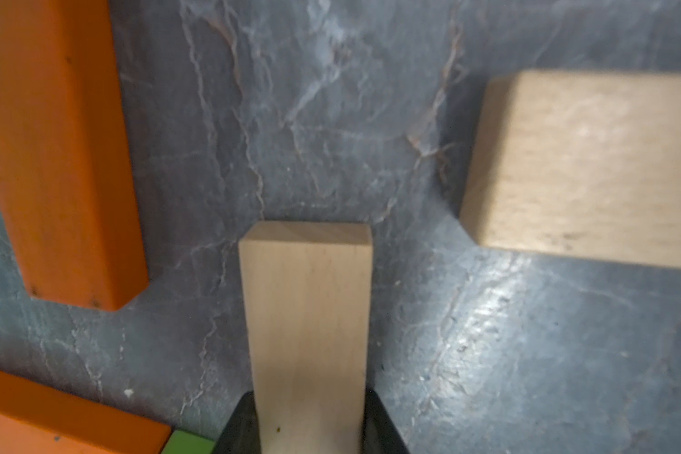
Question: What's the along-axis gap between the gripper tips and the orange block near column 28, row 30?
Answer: The orange block near column 28, row 30: 1.0 centimeters.

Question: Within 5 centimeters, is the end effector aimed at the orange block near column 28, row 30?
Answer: No.

